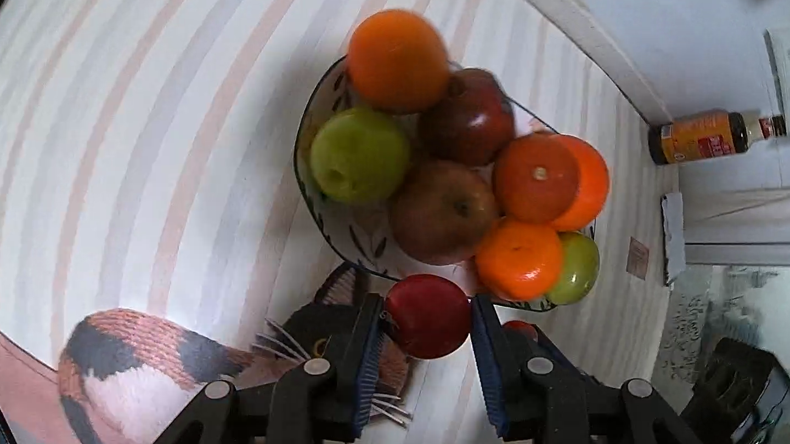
1. which is wider irl, the dark red apple at pixel (427, 308) or the green fruit at pixel (360, 152)?
A) the dark red apple
B) the green fruit
B)
2. Looking at the dark red apple at pixel (427, 308), would the green fruit at pixel (360, 152) have to come closer to the camera or go farther from it to end up there?
A) farther
B) closer
B)
3. Which way does the patterned plate at pixel (356, 231) need to move relative to the camera to reach the dark red apple at pixel (427, 308), farther or closer?
A) farther
B) closer
B)
4. What vertical direction in the picture is the dark red apple at pixel (427, 308) from the patterned plate at pixel (356, 231), up or down?
A) up
B) down
B)
